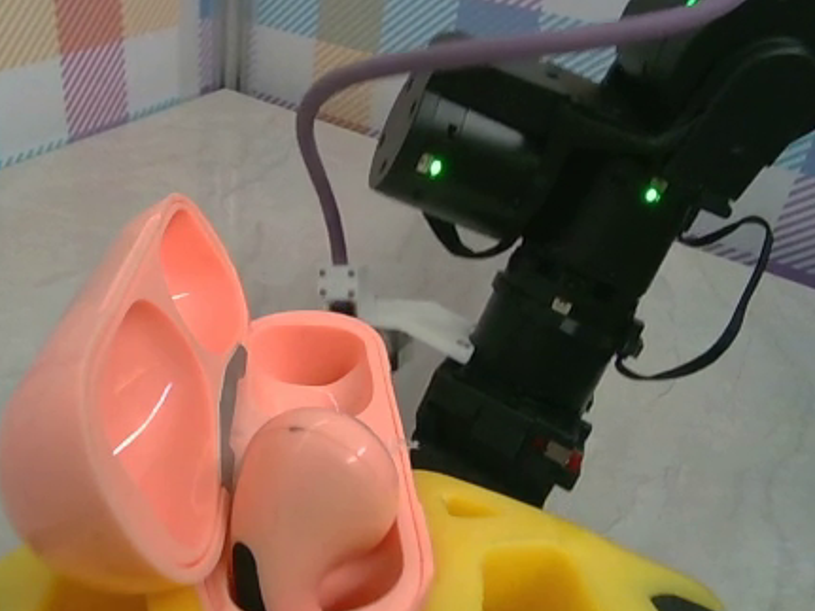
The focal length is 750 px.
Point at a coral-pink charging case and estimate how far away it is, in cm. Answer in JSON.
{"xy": [106, 456], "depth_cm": 5.3}
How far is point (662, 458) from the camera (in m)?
0.445
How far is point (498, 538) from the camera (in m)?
0.069
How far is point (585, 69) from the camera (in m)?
0.735
